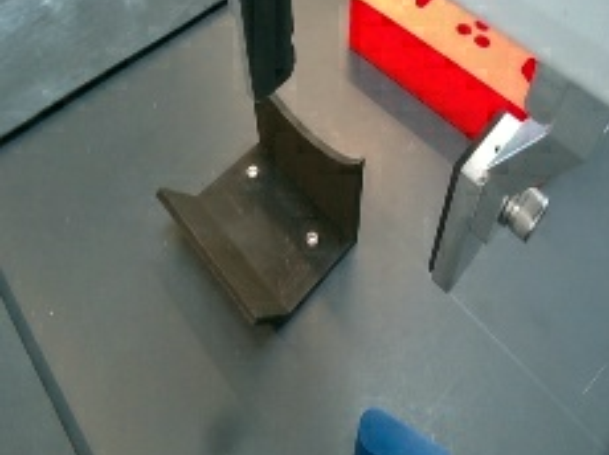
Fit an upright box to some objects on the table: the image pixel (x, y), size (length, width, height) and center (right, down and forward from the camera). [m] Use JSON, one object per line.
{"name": "black plastic holder", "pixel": [281, 218], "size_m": [0.119, 0.102, 0.063], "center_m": [-0.035, -0.009, 0.323]}

